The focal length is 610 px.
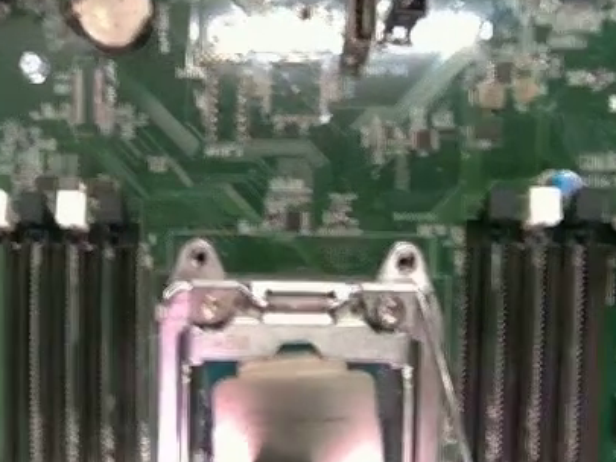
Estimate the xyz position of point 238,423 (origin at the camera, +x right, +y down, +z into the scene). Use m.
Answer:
(-0.018, 0.050, 0.155)

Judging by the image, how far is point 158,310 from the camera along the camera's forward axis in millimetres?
160

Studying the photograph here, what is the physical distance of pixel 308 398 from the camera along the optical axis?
0.155 meters

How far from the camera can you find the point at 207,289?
15.7cm

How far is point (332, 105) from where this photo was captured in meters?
0.165

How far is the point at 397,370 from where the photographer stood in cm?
16.0

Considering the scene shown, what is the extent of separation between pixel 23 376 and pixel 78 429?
2.1 cm

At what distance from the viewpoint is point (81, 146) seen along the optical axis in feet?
0.532

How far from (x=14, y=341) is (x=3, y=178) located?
0.045 metres

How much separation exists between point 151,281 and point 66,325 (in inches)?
1.04

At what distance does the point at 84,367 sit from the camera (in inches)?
6.26

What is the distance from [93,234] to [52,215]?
12 mm

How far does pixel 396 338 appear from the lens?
16.0 centimetres

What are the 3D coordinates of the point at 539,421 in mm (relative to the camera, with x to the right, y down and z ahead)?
(60, 50, 162)

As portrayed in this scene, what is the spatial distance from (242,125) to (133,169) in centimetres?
3.2

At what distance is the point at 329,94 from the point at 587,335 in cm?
9.2

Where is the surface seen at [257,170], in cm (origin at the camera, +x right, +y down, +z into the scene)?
(-1.4, -1.6, 16.4)

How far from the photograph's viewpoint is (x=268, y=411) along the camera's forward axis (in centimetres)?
15.5
